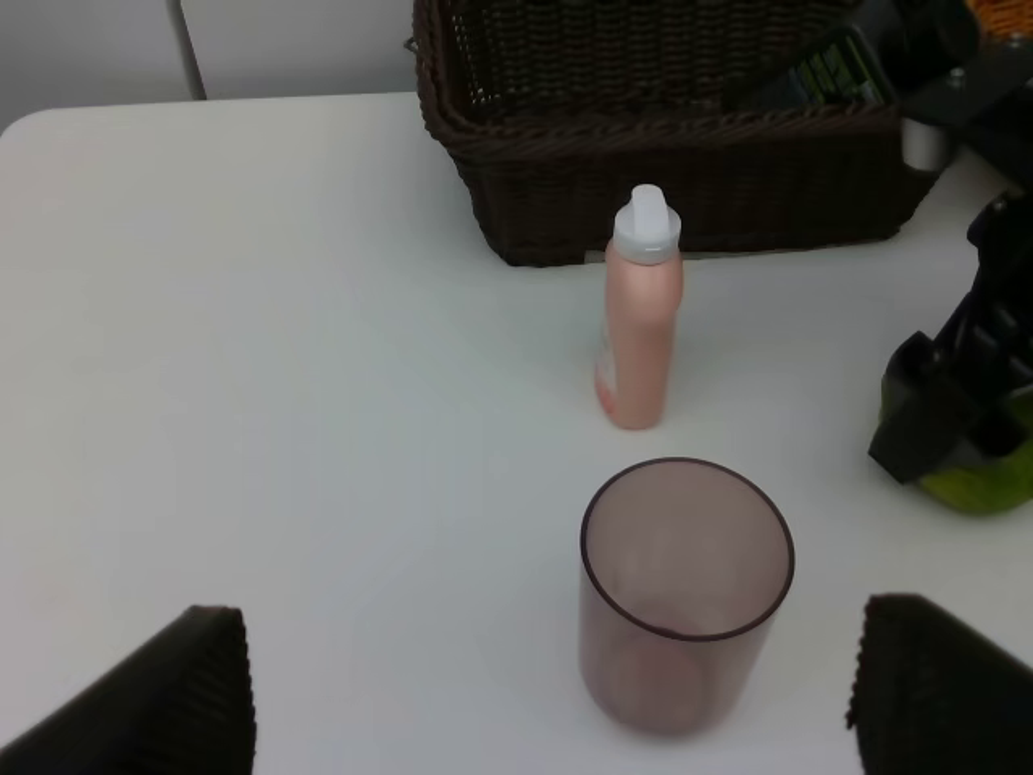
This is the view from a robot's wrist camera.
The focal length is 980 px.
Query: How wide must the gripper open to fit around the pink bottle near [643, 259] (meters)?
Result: 0.031 meters
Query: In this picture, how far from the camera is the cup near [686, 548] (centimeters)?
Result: 36.9 centimeters
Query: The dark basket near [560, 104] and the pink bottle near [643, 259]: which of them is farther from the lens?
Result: the dark basket
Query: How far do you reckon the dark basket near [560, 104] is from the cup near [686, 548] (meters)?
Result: 0.354 meters
